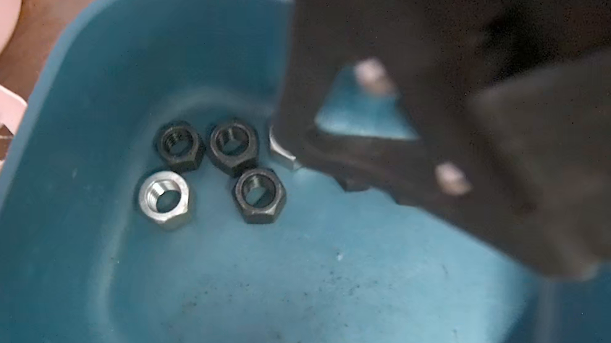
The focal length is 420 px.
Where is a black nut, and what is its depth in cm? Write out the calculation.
Location: (233, 141)
Edge pixels: (221, 123), (245, 170)
Size in the image = sqrt((245 - 221)^2 + (170 - 123)^2) = 53 px
True size: about 2.6 cm
Depth = focal length * true size / size in the image = 420 * 2.6 / 53 = 20.6 cm
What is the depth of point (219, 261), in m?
0.208
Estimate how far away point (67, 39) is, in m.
0.163
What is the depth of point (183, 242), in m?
0.209
